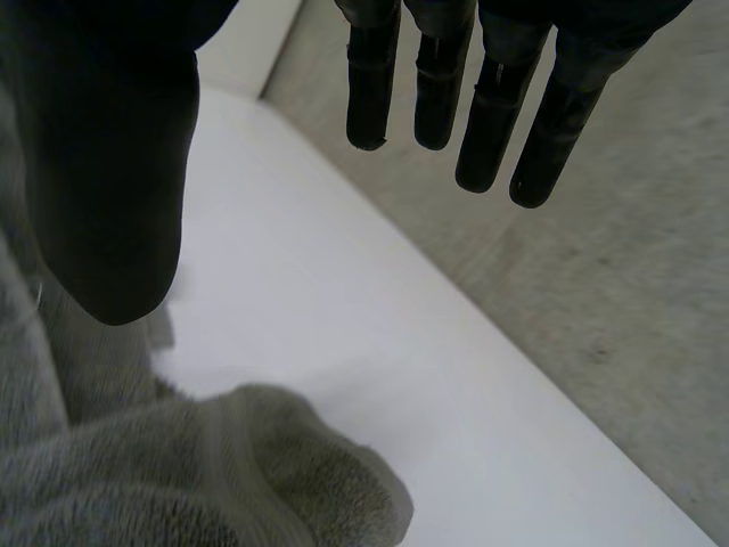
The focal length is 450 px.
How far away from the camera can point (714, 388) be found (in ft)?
1.67

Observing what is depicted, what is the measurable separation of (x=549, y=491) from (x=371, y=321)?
247mm

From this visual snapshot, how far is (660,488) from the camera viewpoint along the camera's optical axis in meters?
0.55

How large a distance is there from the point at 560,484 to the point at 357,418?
24.3 centimetres

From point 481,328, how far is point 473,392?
0.472ft

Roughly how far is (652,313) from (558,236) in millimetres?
145

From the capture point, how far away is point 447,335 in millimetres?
571

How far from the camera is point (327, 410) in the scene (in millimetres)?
372

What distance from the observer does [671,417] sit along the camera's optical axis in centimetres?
53.8

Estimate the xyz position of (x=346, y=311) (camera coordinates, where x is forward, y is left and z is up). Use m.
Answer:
(0.491, 0.015, -0.046)

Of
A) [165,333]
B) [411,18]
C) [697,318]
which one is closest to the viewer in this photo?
[165,333]

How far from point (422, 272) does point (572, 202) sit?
0.23 m

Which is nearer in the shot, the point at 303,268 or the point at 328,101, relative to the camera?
the point at 303,268

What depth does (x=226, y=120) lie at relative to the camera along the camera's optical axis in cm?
73.7

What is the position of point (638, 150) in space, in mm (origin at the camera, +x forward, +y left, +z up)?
(537, -335, 143)

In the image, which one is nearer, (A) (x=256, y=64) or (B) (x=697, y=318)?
(B) (x=697, y=318)

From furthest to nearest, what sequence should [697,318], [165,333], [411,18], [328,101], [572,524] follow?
[328,101] > [411,18] > [697,318] > [572,524] > [165,333]

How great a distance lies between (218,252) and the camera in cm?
44.7

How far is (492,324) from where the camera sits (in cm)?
66.3

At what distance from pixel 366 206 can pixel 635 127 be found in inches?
15.73

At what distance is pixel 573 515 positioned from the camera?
43.4 centimetres

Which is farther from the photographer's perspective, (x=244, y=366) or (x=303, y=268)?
(x=303, y=268)

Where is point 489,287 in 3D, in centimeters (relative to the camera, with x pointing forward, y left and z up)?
(66.7, -19.1, -2.7)
